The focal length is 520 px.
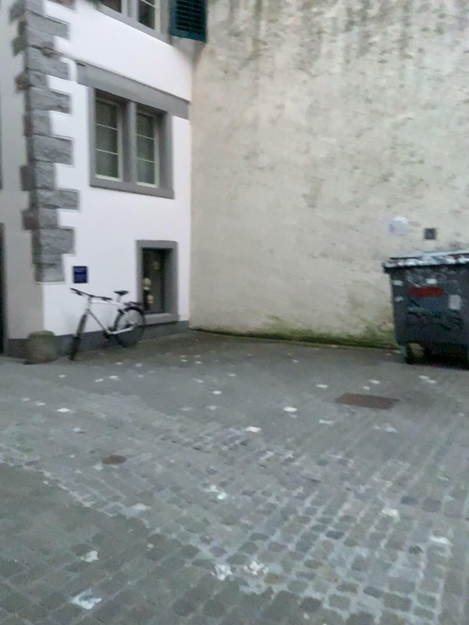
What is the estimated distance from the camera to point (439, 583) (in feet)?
7.31

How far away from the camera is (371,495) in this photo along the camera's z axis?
307 cm

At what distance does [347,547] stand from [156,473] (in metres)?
1.40

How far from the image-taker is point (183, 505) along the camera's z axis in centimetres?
295

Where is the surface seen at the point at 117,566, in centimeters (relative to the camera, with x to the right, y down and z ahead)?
(-52, 116, 232)

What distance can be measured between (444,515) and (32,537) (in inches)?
85.1

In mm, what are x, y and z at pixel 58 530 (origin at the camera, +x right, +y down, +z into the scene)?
(-889, 1141, 2650)

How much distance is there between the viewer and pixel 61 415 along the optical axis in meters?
4.88

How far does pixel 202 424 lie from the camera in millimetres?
4508

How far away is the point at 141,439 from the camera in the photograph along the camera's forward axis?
4.14 m

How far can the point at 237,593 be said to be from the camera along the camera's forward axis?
7.04 feet

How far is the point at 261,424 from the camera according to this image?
4453 mm

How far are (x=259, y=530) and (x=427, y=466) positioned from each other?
1411 mm

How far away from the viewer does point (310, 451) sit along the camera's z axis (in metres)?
3.79

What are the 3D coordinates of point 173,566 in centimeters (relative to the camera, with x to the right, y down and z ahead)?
(-27, 116, 232)
